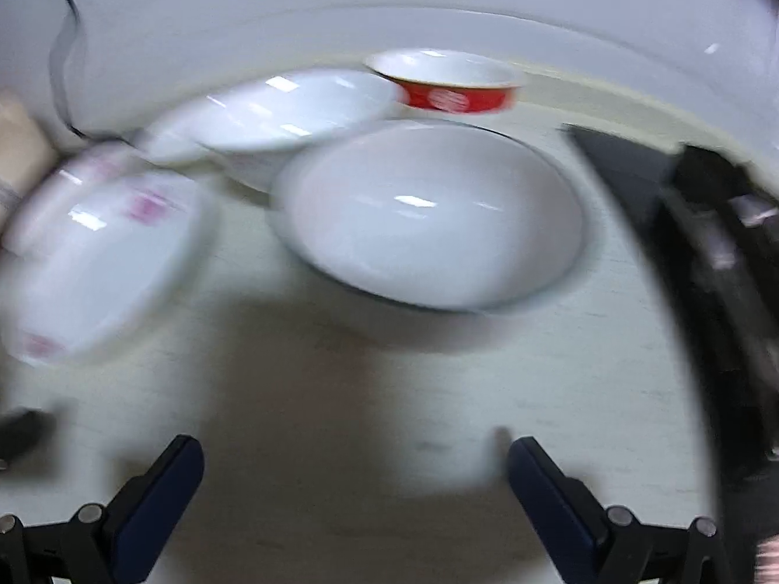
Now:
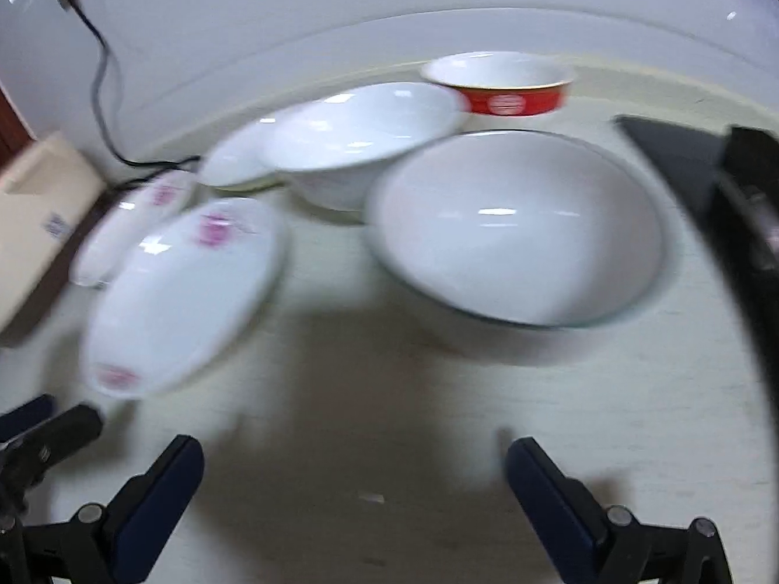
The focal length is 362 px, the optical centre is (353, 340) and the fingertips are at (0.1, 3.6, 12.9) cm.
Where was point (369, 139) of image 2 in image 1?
[302, 124]
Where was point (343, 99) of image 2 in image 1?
[286, 83]
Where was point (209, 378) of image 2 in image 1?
[127, 352]
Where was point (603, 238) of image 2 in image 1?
[526, 234]
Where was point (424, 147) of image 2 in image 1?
[355, 135]
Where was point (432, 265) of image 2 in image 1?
[348, 252]
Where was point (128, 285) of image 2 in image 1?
[58, 254]
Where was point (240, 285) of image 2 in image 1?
[161, 260]
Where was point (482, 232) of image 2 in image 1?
[403, 223]
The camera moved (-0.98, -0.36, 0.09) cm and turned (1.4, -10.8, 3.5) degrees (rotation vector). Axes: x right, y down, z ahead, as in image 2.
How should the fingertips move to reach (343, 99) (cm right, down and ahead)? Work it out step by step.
In image 1: (286, 83)
Lens distortion: too large to triangulate
Depth ≈ 19.8 cm
Right of the camera ≈ -0.6 cm
Down from the camera ≈ -15.7 cm
Offset = (right, down, depth) - fingertips = (-0.6, -15.7, 19.8) - (0.1, 3.6, 12.9) = (-0.7, -19.3, 6.9) cm
If I closed now, would that point be between the fingertips? no
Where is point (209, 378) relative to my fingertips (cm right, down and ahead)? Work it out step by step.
In image 1: (127, 352)
Lens distortion: too large to triangulate
Depth ≈ 18.0 cm
Right of the camera ≈ -7.6 cm
Down from the camera ≈ 2.0 cm
Offset = (right, down, depth) - fingertips = (-7.6, 2.0, 18.0) - (0.1, 3.6, 12.9) = (-7.7, -1.6, 5.1) cm
If I closed now, would that point be between the fingertips? no
